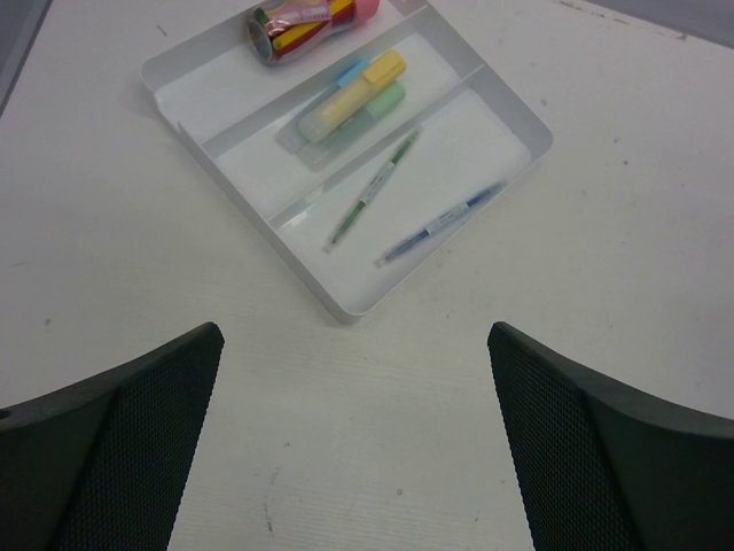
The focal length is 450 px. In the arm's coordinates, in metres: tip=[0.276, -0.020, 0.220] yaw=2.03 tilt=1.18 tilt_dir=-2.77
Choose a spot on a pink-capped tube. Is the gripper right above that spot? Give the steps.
Pink-capped tube: at (310, 21)
Where the gripper would land: (304, 397)
Offset right in the image ≈ -0.015 m
Offset up in the image ≈ 0.309 m
Image right, in the arm's axes = (cos(yaw), sin(yaw)) = (cos(2.03), sin(2.03)) = (-0.443, 0.896)
Image up, in the arm's axes = (-sin(yaw), cos(yaw)) = (-0.896, -0.443)
Move = offset right * image right + offset up * image up = -0.015 * (-0.443, 0.896) + 0.309 * (-0.896, -0.443) = (-0.270, -0.150) m
New position = tip + move = (0.276, -0.020) + (-0.270, -0.150) = (0.006, -0.170) m
Length of the move = sqrt((-0.270)^2 + (-0.150)^2) = 0.309 m
Lined up (within 0.02 m)? 0.309 >= 0.02, so no
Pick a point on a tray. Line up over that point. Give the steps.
Tray: at (184, 109)
Where the gripper would land: (304, 397)
Offset right in the image ≈ -0.113 m
Offset up in the image ≈ 0.233 m
Image right, in the arm's axes = (cos(yaw), sin(yaw)) = (cos(2.03), sin(2.03)) = (-0.443, 0.896)
Image up, in the arm's axes = (-sin(yaw), cos(yaw)) = (-0.896, -0.443)
Move = offset right * image right + offset up * image up = -0.113 * (-0.443, 0.896) + 0.233 * (-0.896, -0.443) = (-0.159, -0.204) m
New position = tip + move = (0.276, -0.020) + (-0.159, -0.204) = (0.117, -0.224) m
Length of the move = sqrt((-0.159)^2 + (-0.204)^2) = 0.259 m
Lined up already (within 0.02 m)? 0.259 >= 0.02, so no
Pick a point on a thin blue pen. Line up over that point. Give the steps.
Thin blue pen: at (442, 224)
Where the gripper would land: (304, 397)
Offset right in the image ≈ 0.114 m
Offset up in the image ≈ 0.151 m
Image right, in the arm's axes = (cos(yaw), sin(yaw)) = (cos(2.03), sin(2.03)) = (-0.443, 0.896)
Image up, in the arm's axes = (-sin(yaw), cos(yaw)) = (-0.896, -0.443)
Move = offset right * image right + offset up * image up = 0.114 * (-0.443, 0.896) + 0.151 * (-0.896, -0.443) = (-0.186, 0.035) m
New position = tip + move = (0.276, -0.020) + (-0.186, 0.035) = (0.090, 0.015) m
Length of the move = sqrt((-0.186)^2 + 0.035^2) = 0.189 m
Lined up already (within 0.02 m)? 0.189 >= 0.02, so no
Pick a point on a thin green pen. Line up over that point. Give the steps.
Thin green pen: at (373, 189)
Where the gripper would land: (304, 397)
Offset right in the image ≈ 0.051 m
Offset up in the image ≈ 0.177 m
Image right, in the arm's axes = (cos(yaw), sin(yaw)) = (cos(2.03), sin(2.03)) = (-0.443, 0.896)
Image up, in the arm's axes = (-sin(yaw), cos(yaw)) = (-0.896, -0.443)
Move = offset right * image right + offset up * image up = 0.051 * (-0.443, 0.896) + 0.177 * (-0.896, -0.443) = (-0.181, -0.033) m
New position = tip + move = (0.276, -0.020) + (-0.181, -0.033) = (0.095, -0.053) m
Length of the move = sqrt((-0.181)^2 + (-0.033)^2) = 0.184 m
Lined up already (within 0.02 m)? 0.184 >= 0.02, so no
